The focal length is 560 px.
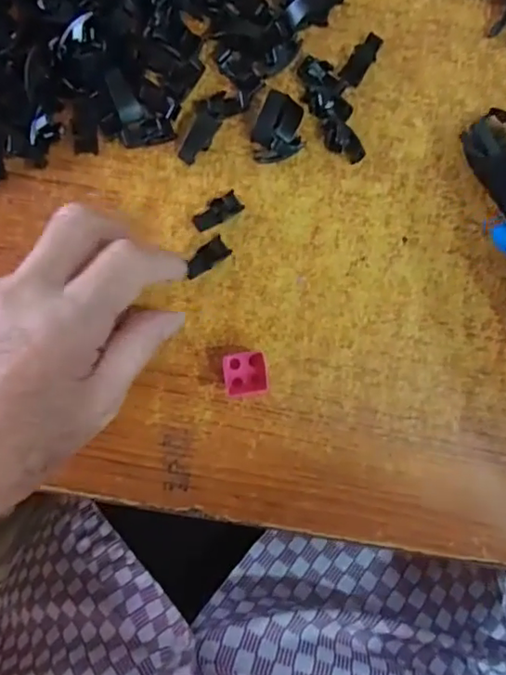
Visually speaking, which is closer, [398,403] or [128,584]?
[398,403]

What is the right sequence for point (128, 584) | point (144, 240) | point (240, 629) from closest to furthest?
point (144, 240), point (240, 629), point (128, 584)

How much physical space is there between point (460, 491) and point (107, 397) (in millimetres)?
187

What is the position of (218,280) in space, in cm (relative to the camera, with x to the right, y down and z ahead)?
(-1.8, -3.0, 29.1)

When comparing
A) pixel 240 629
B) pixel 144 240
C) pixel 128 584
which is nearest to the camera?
pixel 144 240

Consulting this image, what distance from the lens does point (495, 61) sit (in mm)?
289

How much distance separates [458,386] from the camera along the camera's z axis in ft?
0.952

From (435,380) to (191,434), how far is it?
0.131m

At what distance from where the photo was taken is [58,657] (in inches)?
13.73

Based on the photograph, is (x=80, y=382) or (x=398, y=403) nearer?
(x=80, y=382)

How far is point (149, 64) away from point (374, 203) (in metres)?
0.135

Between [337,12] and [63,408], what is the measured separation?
9.52 inches

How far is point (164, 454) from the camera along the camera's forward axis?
291mm

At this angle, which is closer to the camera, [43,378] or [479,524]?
[43,378]

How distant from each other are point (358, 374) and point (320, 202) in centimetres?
9.2

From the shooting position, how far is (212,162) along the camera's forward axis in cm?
29.0

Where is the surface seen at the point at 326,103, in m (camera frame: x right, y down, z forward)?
(0.037, -0.119, 0.280)

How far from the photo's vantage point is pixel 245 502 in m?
0.290

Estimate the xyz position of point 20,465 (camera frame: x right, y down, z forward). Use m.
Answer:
(-0.091, 0.050, 0.223)

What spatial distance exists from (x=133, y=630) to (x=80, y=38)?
1.079 ft

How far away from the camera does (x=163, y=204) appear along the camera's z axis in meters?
0.290

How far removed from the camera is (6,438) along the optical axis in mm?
217

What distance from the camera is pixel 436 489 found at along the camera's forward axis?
11.42 inches
